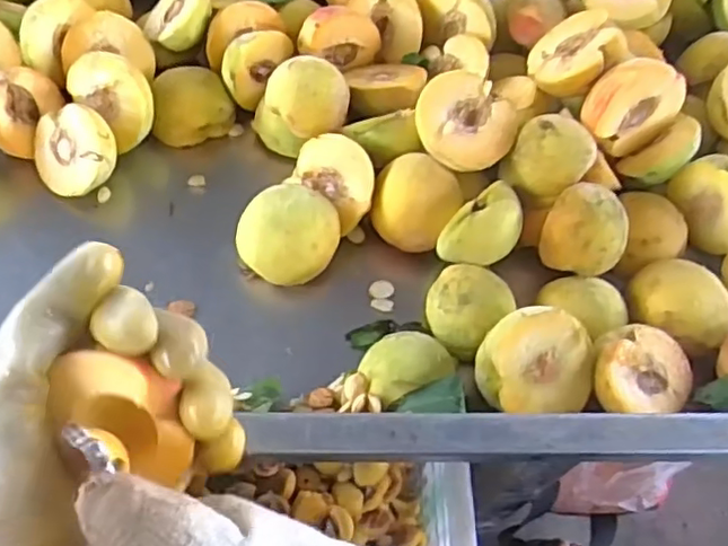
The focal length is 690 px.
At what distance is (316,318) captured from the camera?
436mm

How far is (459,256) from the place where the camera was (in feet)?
1.414

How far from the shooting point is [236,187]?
1.612 ft

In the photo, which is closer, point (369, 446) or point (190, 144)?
point (369, 446)

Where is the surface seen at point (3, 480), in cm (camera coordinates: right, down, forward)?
(-13.0, 7.5, 24.6)

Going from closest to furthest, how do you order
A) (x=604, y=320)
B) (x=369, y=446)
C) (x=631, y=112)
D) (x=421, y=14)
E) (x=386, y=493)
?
(x=369, y=446), (x=604, y=320), (x=631, y=112), (x=421, y=14), (x=386, y=493)

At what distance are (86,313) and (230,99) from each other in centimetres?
27.6

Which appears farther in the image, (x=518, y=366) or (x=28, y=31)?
(x=28, y=31)

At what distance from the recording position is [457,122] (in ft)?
1.438

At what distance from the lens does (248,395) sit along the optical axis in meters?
0.395

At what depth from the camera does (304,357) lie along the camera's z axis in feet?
1.364

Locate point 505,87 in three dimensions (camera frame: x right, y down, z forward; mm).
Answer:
(104, -137, 514)

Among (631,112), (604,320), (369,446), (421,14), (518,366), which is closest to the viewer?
(369,446)

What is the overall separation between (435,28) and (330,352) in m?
0.278

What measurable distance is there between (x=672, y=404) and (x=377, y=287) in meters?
0.184

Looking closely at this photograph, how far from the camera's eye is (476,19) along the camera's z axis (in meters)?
0.528

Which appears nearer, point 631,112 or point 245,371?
point 245,371

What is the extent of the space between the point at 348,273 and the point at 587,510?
0.342 meters

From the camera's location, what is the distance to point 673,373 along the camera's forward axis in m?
0.398

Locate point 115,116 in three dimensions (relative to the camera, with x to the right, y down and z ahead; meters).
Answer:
(-0.171, -0.108, 0.471)

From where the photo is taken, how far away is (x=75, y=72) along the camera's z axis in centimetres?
47.1

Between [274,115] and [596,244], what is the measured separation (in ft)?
0.755
